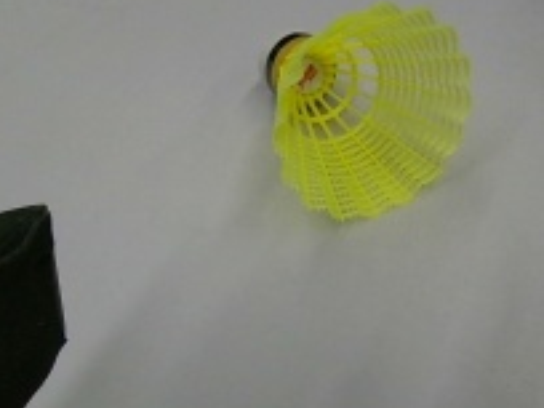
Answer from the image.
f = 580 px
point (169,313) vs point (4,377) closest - point (4,377)
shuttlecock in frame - yes
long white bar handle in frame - no
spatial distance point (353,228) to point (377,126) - 4.3 centimetres
